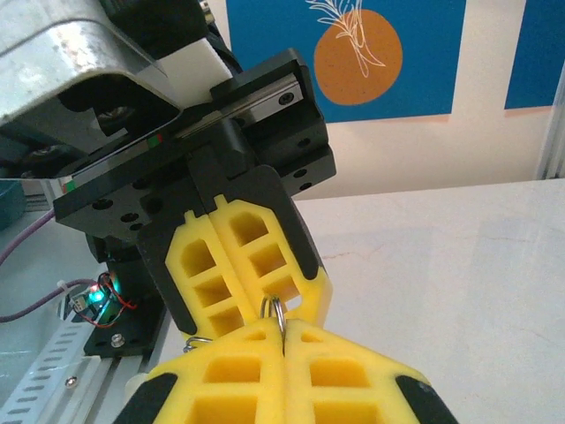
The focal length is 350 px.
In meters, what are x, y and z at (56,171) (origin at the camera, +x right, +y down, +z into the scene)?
(-0.069, -0.012, 0.106)

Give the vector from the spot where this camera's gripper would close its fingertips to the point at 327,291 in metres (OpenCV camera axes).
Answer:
(0.014, -0.007, 0.022)

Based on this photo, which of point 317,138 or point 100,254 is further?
point 100,254

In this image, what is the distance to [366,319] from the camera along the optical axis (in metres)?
0.370

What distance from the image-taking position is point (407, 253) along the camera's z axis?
47.6 centimetres

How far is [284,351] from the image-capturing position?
2.84 inches

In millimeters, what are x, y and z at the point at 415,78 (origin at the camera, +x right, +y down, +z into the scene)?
(249, -247, 638)

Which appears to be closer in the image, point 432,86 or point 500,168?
point 432,86

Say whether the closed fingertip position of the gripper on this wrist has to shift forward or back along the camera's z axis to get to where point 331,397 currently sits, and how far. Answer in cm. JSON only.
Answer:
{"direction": "back", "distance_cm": 3.6}

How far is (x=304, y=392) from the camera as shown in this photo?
5.8 cm

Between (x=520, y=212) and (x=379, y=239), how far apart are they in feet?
0.831

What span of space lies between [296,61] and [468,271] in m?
0.410

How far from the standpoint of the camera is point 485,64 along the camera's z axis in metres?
0.636

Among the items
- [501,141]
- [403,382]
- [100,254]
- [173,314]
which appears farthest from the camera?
[501,141]

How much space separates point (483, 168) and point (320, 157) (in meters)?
0.709

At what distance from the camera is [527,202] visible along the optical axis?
591 mm

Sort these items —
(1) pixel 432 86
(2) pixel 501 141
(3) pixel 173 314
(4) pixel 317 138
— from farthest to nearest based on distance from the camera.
(2) pixel 501 141 > (1) pixel 432 86 > (4) pixel 317 138 > (3) pixel 173 314

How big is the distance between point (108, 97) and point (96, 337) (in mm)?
360

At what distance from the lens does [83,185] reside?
11.9cm

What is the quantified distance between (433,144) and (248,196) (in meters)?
0.677

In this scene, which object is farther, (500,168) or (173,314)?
(500,168)

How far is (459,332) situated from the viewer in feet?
1.134

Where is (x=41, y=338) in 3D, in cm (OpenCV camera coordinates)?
(-26.0, 13.8, 37.4)

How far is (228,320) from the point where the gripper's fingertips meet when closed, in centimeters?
3.0

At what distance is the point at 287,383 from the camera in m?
0.061

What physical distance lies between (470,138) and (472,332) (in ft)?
1.583

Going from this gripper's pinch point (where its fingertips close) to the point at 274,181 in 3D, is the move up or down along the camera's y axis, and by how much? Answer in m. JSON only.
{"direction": "up", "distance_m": 0.043}
